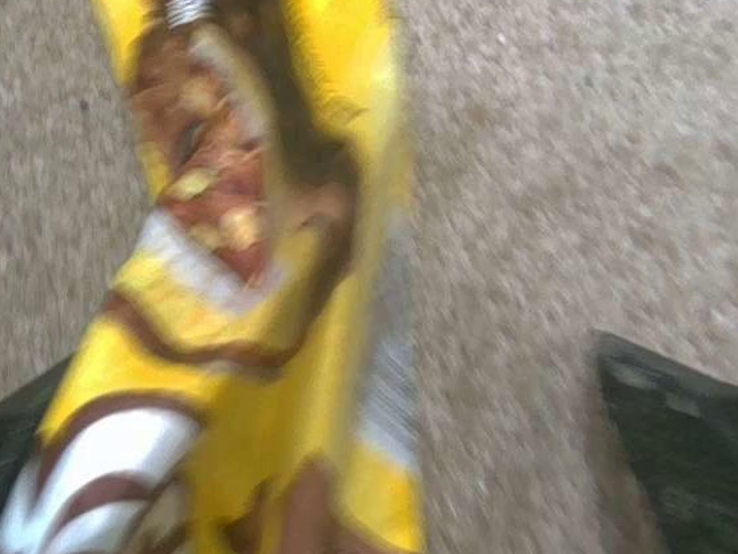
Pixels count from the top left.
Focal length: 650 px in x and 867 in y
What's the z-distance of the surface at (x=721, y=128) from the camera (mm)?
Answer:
~160 mm
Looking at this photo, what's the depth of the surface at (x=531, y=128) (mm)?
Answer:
~152 mm
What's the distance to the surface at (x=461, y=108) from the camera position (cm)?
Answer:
~15.1 cm
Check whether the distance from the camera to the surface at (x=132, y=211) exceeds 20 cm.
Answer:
no
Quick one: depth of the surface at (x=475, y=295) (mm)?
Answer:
~133 mm
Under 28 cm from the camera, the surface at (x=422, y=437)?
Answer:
yes
